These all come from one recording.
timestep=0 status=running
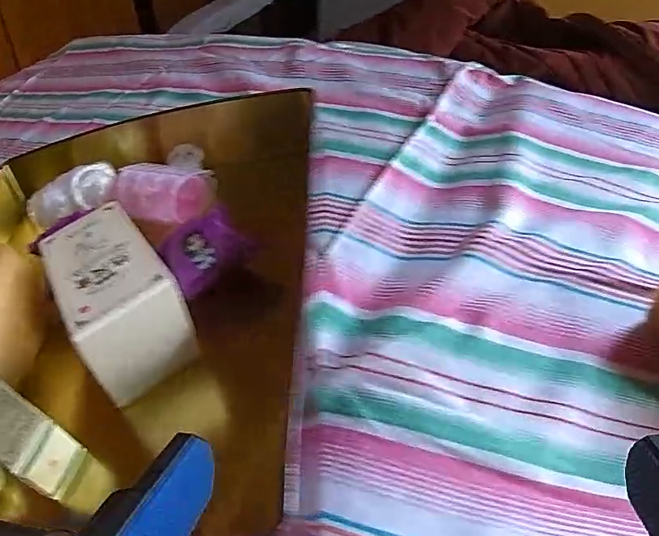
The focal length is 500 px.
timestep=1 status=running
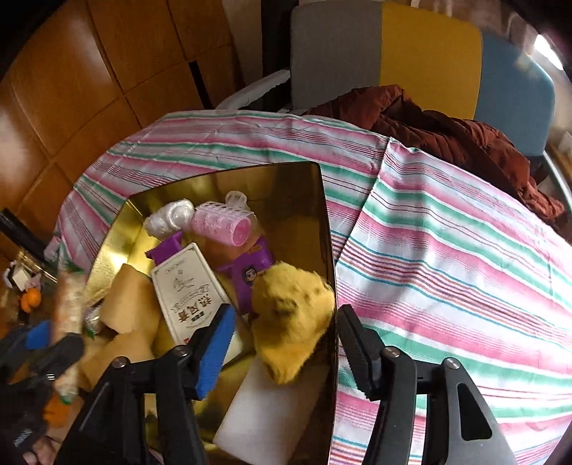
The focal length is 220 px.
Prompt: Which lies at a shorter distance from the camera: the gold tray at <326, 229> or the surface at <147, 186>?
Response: gold tray at <326, 229>

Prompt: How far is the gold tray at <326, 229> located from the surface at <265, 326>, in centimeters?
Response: 9.1

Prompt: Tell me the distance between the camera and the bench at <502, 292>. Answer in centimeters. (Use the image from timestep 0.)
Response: 24.1

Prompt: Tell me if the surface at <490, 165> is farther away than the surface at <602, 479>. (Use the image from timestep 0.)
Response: Yes.

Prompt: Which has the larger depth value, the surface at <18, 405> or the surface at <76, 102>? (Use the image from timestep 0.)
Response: surface at <76, 102>

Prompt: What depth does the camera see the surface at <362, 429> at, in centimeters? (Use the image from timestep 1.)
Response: 12.4

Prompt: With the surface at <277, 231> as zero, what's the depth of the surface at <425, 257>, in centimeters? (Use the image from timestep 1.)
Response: -4.8

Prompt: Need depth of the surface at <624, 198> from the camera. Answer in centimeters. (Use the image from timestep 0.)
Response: 28.5

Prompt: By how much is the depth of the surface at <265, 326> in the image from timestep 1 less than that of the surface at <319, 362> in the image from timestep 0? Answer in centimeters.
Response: 10.3

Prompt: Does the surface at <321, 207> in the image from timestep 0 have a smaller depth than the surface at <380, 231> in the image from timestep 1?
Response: No.

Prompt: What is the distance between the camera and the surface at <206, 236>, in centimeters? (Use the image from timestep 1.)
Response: 22.5

